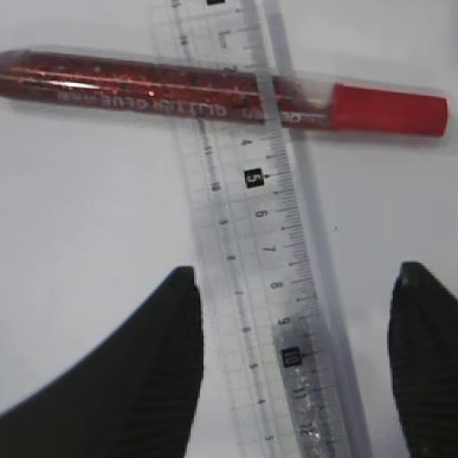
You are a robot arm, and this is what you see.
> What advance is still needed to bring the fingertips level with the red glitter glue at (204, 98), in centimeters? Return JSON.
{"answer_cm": 5.3}
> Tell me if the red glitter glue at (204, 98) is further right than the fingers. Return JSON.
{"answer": false}
